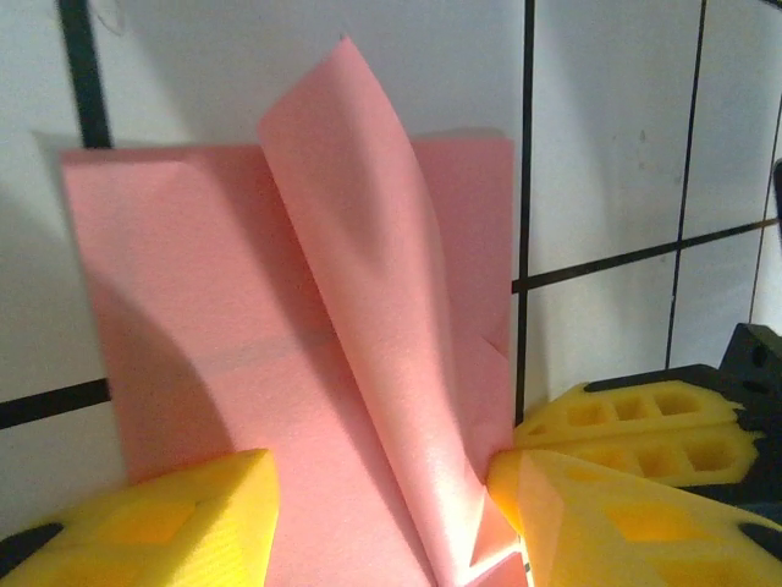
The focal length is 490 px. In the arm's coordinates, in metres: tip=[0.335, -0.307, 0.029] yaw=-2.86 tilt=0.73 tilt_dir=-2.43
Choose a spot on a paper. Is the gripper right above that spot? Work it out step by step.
Paper: pixel (367, 269)
Spot straight below the gripper: (344, 439)
Error right in the picture ~ -0.002 m
Error up in the picture ~ 0.039 m
Picture right, in the arm's axes = (cos(yaw), sin(yaw)) = (cos(-2.86), sin(-2.86)) = (-0.961, -0.278)
Picture up, in the arm's axes = (-sin(yaw), cos(yaw)) = (0.278, -0.961)
Move = error right * picture right + error up * picture up = -0.002 * (-0.961, -0.278) + 0.039 * (0.278, -0.961) = (0.013, -0.037) m
New position = tip + move = (0.335, -0.307) + (0.013, -0.037) = (0.348, -0.344) m
Length of the move = sqrt(0.013**2 + (-0.037)**2) = 0.039 m
Lined up (within 0.02 m)? 0.039 >= 0.02, so no
